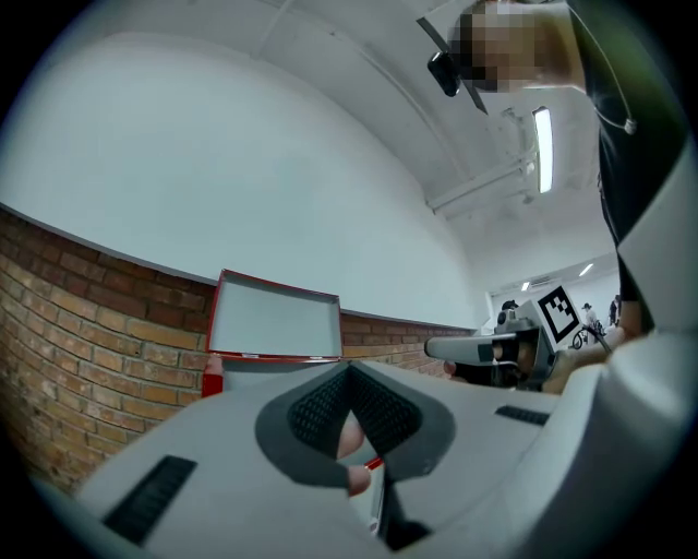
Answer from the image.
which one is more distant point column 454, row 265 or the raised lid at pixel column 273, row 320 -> Out of point column 454, row 265 and the raised lid at pixel column 273, row 320, the one further from the camera is point column 454, row 265.
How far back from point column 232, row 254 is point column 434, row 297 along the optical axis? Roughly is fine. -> Relative to point column 232, row 254, point column 434, row 297 is further back by 0.86 meters.
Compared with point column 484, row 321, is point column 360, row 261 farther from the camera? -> No.
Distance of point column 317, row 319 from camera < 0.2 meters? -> No.
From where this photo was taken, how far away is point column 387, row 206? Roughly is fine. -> From the viewpoint of this photo, point column 387, row 206 is 1.05 meters away.
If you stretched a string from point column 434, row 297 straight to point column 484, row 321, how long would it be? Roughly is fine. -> Between point column 434, row 297 and point column 484, row 321, the distance is 2.28 meters.
